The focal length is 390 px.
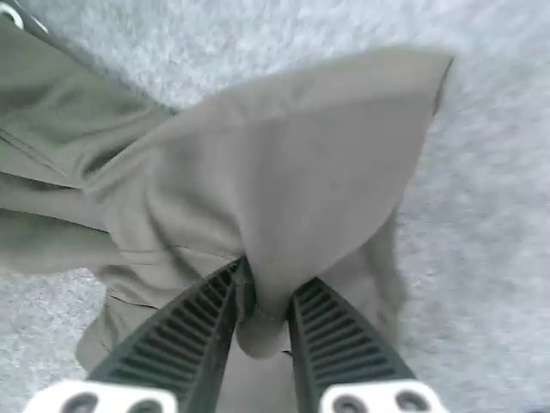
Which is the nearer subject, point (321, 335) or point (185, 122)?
point (321, 335)

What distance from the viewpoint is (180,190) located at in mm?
170

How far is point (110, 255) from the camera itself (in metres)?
0.18

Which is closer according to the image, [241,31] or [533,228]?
[241,31]

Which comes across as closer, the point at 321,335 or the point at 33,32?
the point at 321,335

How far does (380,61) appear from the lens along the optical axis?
184 mm

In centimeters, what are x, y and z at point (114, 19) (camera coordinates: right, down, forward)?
(-7.7, -8.5, 17.7)

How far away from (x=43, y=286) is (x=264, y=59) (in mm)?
161

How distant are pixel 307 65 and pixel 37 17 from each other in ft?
0.41

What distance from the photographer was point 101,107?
0.17 meters

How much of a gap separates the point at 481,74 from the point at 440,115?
0.096 feet

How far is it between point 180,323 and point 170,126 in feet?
0.33

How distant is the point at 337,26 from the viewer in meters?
0.19

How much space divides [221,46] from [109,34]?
1.99 inches

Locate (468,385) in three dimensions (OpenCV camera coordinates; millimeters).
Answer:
(117, 112, 244)

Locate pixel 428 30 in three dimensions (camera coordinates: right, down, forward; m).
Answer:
(0.072, -0.088, 0.194)

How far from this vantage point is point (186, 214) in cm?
17.0

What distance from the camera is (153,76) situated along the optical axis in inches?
7.24

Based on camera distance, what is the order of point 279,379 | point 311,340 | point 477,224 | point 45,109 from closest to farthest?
1. point 311,340
2. point 45,109
3. point 279,379
4. point 477,224

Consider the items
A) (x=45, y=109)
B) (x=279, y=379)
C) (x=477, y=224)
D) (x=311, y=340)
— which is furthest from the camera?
(x=477, y=224)

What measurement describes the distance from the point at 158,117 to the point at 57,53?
0.05 metres

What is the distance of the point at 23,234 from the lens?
172 millimetres

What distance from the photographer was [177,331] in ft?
0.31
